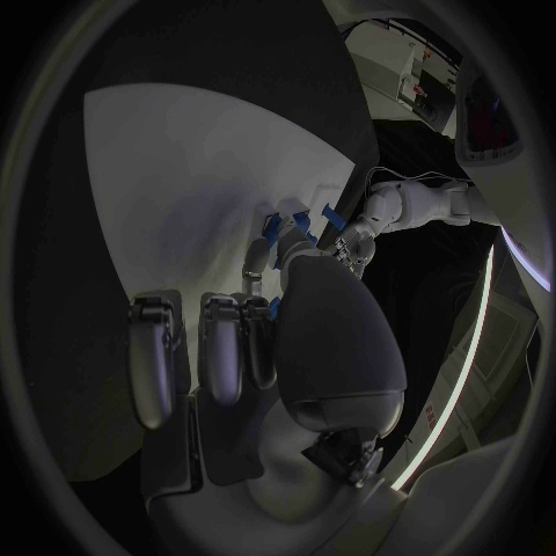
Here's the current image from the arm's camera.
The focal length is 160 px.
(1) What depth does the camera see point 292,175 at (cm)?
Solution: Depth: 16 cm.
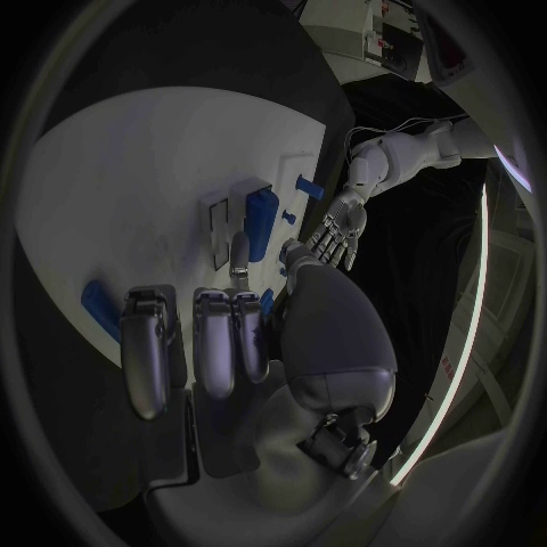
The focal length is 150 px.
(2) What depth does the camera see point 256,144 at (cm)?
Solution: Depth: 13 cm.
